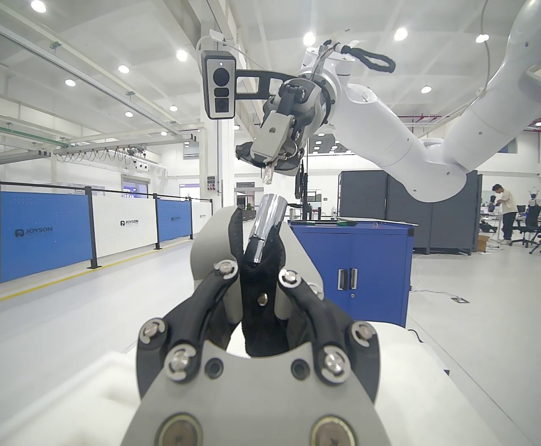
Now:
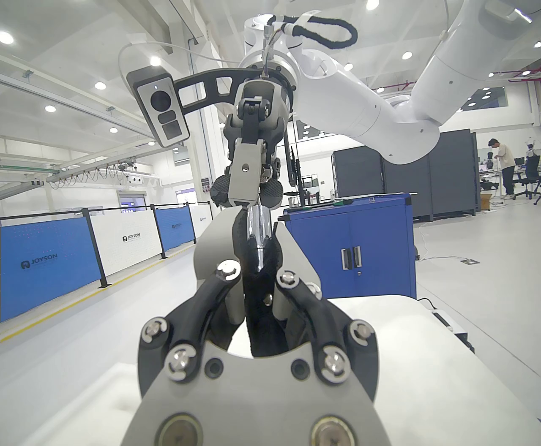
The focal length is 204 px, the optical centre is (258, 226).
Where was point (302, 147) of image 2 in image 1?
[312, 161]
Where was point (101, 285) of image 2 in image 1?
[91, 266]
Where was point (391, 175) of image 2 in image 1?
[394, 203]
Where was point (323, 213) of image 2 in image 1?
[326, 231]
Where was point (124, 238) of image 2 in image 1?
[122, 222]
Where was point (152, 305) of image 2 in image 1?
[141, 294]
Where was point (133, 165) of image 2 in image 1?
[143, 152]
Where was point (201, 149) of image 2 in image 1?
[213, 147]
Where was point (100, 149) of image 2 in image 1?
[112, 131]
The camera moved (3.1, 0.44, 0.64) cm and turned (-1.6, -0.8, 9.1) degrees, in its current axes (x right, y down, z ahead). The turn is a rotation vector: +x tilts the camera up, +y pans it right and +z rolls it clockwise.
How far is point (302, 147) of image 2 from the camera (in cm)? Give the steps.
Same point in image 1: (312, 161)
Lens distortion: small
Without the rotation = (312, 161) rotated by (1.6, 0.8, -9.1) degrees = (304, 146)
Parallax in x = 304 - 302 = 2 px, too small to triangulate
Depth by eye: about 616.5 cm
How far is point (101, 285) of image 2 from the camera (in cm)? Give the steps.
Same point in image 1: (91, 266)
Lens distortion: too large to triangulate
Depth by eye: about 286.2 cm
